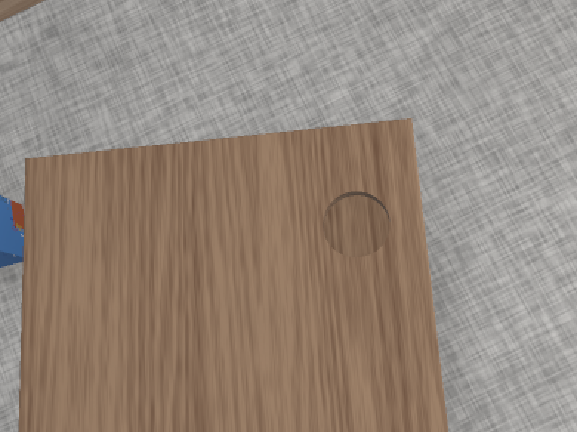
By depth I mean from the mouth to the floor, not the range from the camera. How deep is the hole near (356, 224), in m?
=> About 0.009 m
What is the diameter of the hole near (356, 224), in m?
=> About 0.035 m
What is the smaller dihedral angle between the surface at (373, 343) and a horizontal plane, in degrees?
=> About 0°
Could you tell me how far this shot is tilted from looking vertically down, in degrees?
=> About 14°
